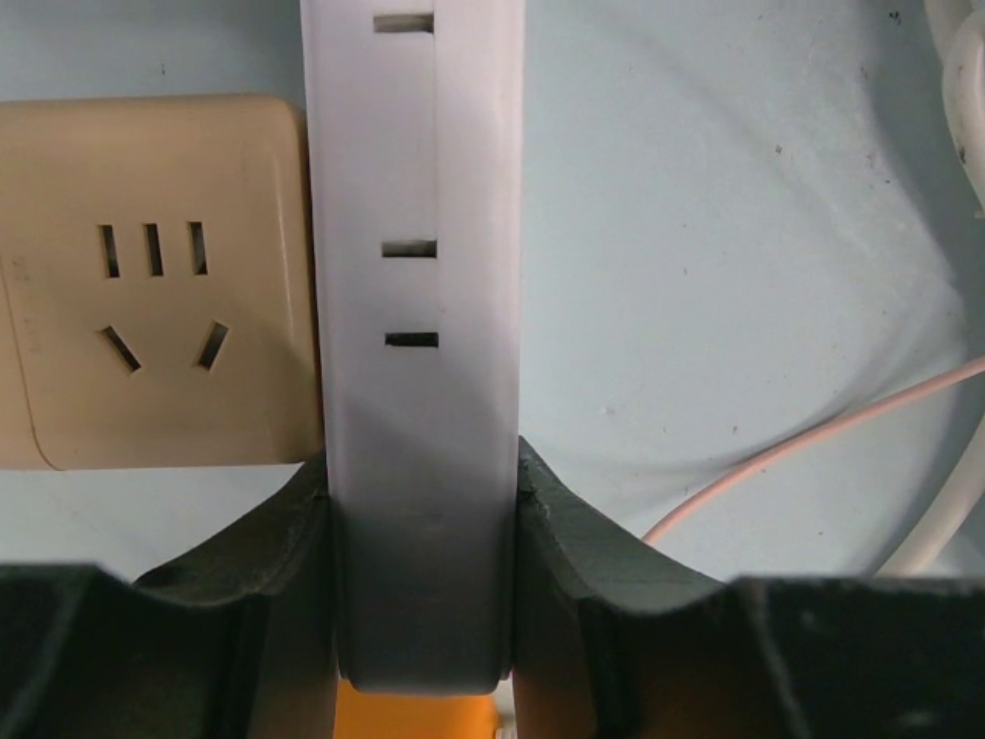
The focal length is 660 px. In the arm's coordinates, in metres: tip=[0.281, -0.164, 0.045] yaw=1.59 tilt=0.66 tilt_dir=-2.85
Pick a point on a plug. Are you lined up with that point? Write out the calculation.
Plug: pixel (105, 214)
Spot straight below the gripper: (431, 454)
Offset right in the picture ≈ -0.034 m
Offset up in the picture ≈ 0.054 m
Picture right, in the arm's axes = (cos(yaw), sin(yaw)) = (cos(1.59), sin(1.59)) = (-0.019, 1.000)
Picture up, in the arm's axes = (-sin(yaw), cos(yaw)) = (-1.000, -0.019)
Move = offset right × picture right + offset up × picture up = -0.034 × (-0.019, 1.000) + 0.054 × (-1.000, -0.019) = (-0.053, -0.035) m
Target = tip + move = (0.281, -0.164) + (-0.053, -0.035) = (0.228, -0.199) m
Distance to move = √((-0.053)² + (-0.035)²) = 0.064 m
Lined up (within 0.02 m)? 0.064 ≥ 0.02, so no
